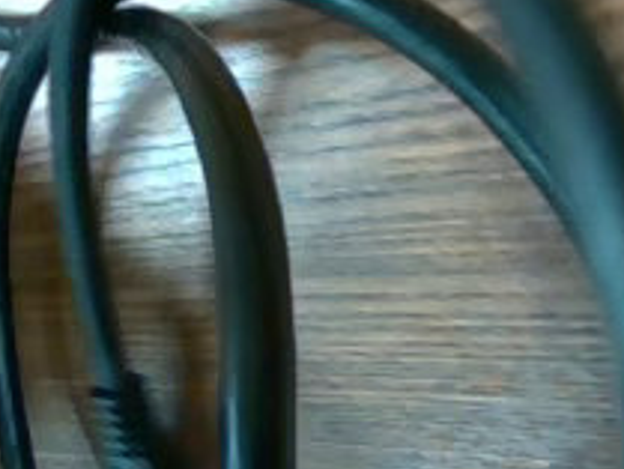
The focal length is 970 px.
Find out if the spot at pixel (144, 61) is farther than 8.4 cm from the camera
yes

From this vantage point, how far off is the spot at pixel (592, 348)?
12.1 cm or so.

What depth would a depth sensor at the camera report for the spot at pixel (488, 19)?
That's 12.1 cm.

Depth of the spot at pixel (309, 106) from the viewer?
It's 13.6 cm away.

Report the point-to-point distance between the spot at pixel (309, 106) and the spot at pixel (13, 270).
7.0 cm or so.

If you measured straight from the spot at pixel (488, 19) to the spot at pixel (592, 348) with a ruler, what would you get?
Around 4.2 cm, point to point.

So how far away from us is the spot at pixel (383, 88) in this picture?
Somewhere near 13.0 cm.

